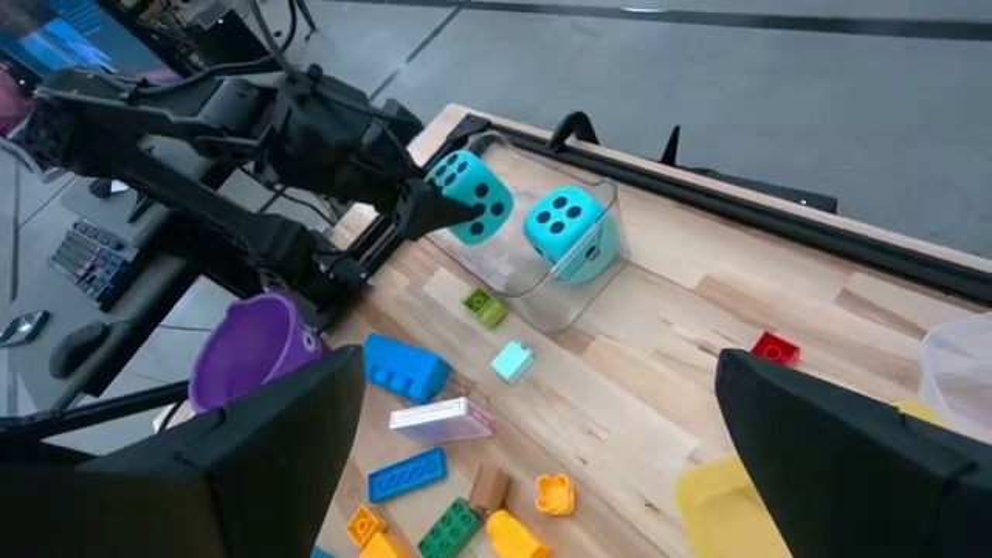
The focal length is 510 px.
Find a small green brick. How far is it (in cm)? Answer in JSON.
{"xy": [453, 532], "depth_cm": 49.2}
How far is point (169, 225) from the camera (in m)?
0.944
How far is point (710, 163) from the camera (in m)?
1.714
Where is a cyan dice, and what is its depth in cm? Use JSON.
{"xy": [569, 225], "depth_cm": 55.2}
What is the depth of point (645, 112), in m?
1.994
